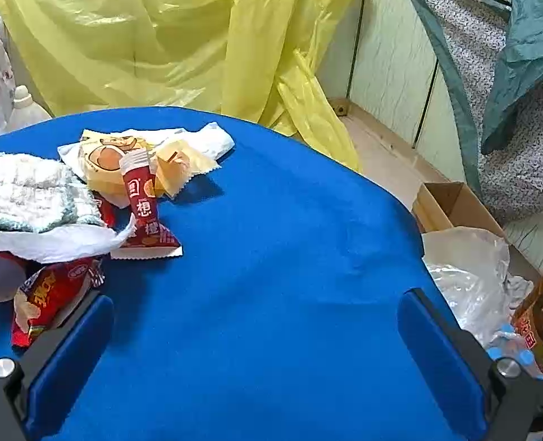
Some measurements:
Input: What is the distance between the camera and point x=190, y=203? Round it.
Output: 27cm.
Input: In this picture, how far from the camera is point x=223, y=5? Round it.
Output: 95cm.
Input: From where the camera is, is point x=209, y=109 the more distant one compared to point x=467, y=54? (Y/N)
Output: Y.
